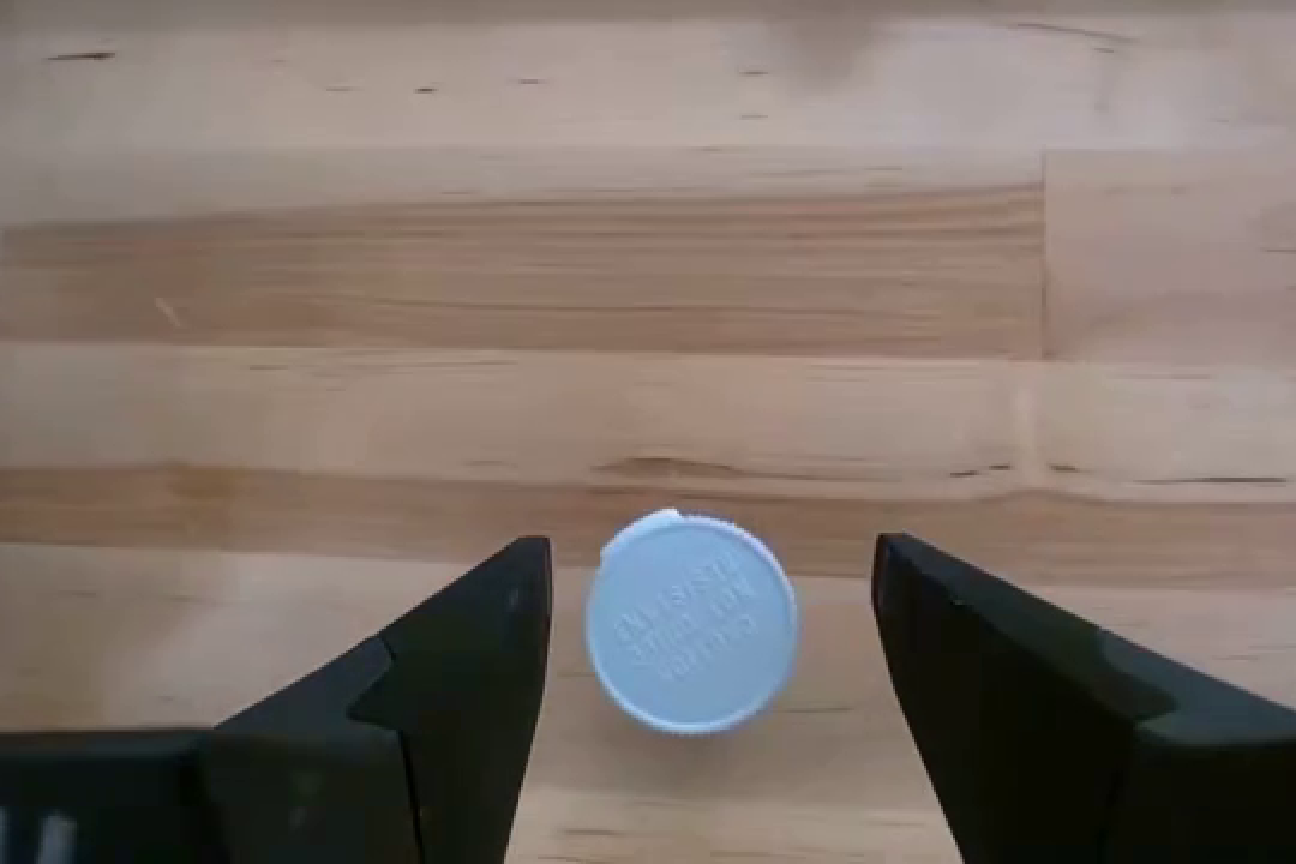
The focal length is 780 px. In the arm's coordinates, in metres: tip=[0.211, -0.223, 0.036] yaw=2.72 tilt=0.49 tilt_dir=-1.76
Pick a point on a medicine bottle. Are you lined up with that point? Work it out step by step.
Medicine bottle: at (692, 618)
Going straight down, the gripper lands at: (723, 562)
Offset right in the picture ≈ -0.004 m
Offset up in the picture ≈ -0.006 m
Picture right, in the arm's axes = (cos(yaw), sin(yaw)) = (cos(2.72), sin(2.72)) = (-0.912, 0.409)
Picture up, in the arm's axes = (-sin(yaw), cos(yaw)) = (-0.409, -0.912)
Move = offset right · picture right + offset up · picture up = -0.004 · (-0.912, 0.409) + (-0.006) · (-0.409, -0.912) = (0.006, 0.004) m
Goal = tip + move = (0.211, -0.223) + (0.006, 0.004) = (0.217, -0.219) m
Distance to move = √(0.006² + 0.004²) = 0.007 m
Lined up (within 0.02 m)? 0.007 < 0.02, so yes
